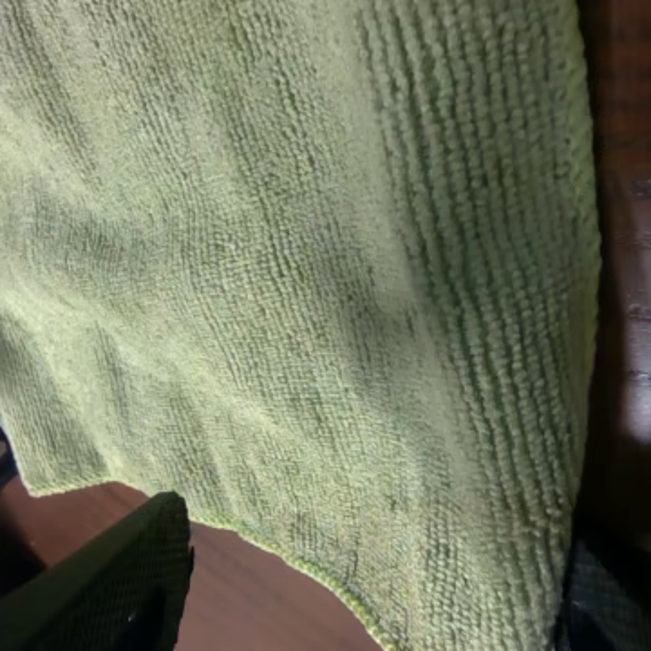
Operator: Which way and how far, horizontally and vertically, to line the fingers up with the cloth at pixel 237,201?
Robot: left 2.4 centimetres, then up 4.6 centimetres
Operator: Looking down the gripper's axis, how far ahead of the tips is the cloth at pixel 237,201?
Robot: 3.9 centimetres
